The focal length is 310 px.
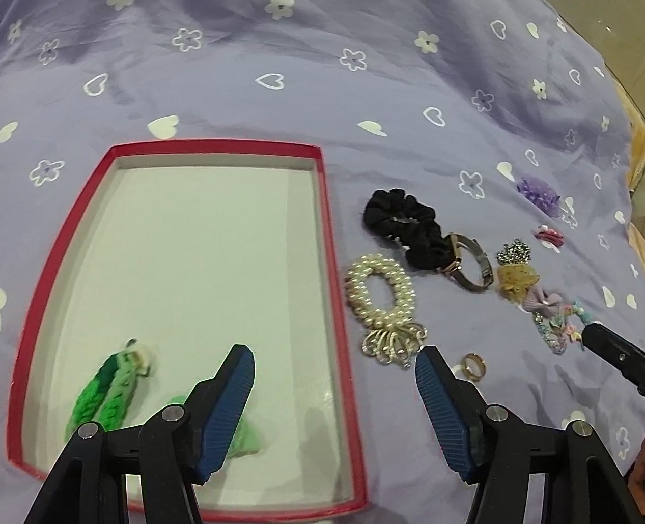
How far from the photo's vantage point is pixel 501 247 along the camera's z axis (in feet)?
1.03

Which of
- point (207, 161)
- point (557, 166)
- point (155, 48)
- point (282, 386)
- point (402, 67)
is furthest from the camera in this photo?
point (557, 166)

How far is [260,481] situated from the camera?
14.0 centimetres

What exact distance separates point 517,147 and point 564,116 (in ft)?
0.53

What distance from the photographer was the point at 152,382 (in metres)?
0.16

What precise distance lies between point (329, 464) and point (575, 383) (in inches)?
10.11

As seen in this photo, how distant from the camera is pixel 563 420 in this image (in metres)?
0.19

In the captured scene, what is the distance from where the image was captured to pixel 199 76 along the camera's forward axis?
32.9 cm

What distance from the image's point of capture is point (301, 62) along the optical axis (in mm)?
381

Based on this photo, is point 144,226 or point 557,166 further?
point 557,166

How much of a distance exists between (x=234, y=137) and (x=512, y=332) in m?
0.34

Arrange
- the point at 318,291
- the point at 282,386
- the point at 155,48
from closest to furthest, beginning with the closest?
1. the point at 282,386
2. the point at 318,291
3. the point at 155,48

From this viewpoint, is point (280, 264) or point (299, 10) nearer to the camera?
point (280, 264)

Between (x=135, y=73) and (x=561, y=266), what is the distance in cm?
60.9

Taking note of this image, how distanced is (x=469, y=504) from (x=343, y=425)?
10.4 centimetres

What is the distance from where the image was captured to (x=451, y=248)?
0.26m

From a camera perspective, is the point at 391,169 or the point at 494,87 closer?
the point at 391,169

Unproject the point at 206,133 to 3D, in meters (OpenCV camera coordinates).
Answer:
(-0.127, -0.140, 0.306)

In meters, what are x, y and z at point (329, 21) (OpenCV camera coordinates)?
(0.006, -0.366, 0.376)

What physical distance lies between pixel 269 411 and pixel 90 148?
31.4 centimetres

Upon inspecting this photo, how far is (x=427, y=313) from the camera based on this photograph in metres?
0.24

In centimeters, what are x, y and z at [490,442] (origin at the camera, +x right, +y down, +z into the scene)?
(4.3, 4.6, 6.2)

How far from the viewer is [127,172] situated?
260 mm
